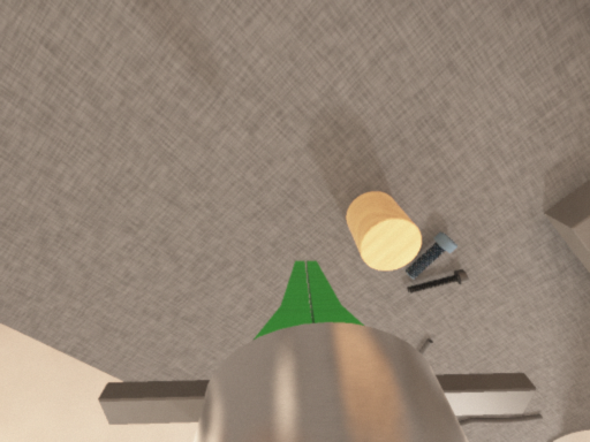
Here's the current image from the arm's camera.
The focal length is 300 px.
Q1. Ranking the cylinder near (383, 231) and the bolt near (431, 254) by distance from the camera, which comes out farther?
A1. the bolt

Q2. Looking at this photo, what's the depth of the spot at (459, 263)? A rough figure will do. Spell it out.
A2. nine inches

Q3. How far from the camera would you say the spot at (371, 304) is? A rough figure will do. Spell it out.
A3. ten inches

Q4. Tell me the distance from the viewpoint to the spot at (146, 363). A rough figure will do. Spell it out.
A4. eleven inches

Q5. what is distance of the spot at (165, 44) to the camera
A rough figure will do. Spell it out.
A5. six inches

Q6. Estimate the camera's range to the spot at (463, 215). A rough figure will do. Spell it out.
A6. nine inches

